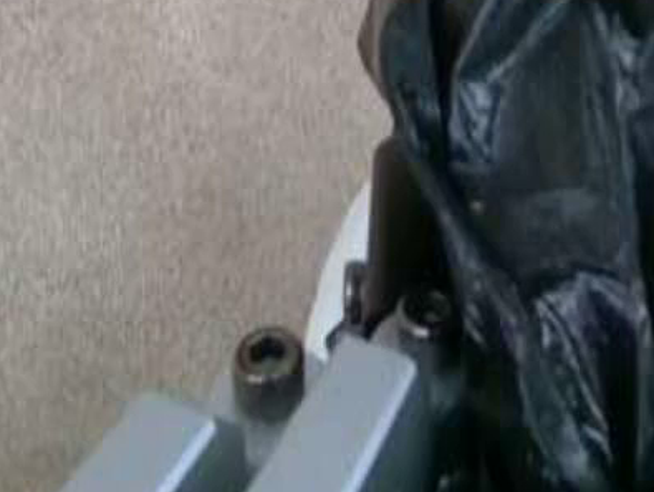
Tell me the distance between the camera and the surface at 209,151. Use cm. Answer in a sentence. I'd estimate 46.1 cm.
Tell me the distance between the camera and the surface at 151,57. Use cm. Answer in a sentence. I'd estimate 46.2 cm.
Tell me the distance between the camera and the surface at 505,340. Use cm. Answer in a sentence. I'd estimate 8.9 cm.
